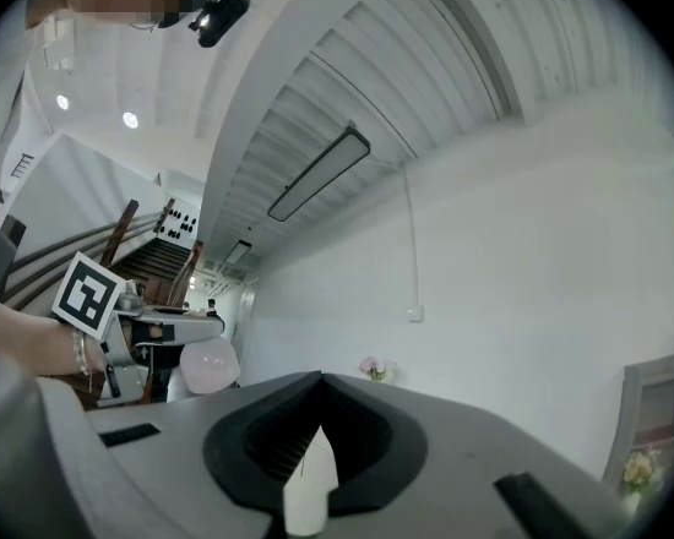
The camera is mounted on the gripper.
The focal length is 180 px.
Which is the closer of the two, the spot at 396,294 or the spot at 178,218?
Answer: spot at 396,294
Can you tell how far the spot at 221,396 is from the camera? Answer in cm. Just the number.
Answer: 6
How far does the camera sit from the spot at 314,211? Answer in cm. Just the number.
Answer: 225
